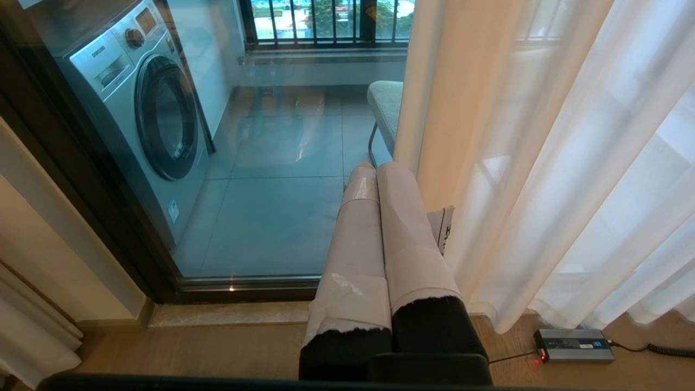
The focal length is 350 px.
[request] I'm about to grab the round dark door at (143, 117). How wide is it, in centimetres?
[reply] 13.9 centimetres, roughly.
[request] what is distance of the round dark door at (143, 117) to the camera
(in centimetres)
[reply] Maybe 79.9 centimetres.
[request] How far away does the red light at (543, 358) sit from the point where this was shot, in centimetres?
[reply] Roughly 118.2 centimetres.
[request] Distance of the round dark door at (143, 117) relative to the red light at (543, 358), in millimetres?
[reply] It comes to 1396 millimetres.
